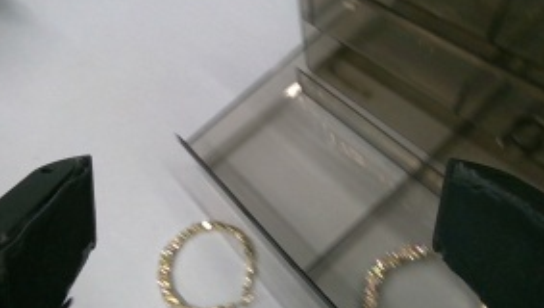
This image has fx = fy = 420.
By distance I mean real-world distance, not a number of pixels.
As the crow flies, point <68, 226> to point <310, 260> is 11.6cm.
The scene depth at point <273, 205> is 19.0cm.
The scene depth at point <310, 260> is 17.6cm.
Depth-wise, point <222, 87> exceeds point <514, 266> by 15.0cm.
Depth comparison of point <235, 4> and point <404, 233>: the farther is point <235, 4>.
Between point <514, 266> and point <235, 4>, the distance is 22.2cm.
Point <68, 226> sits 7.9cm from the camera.
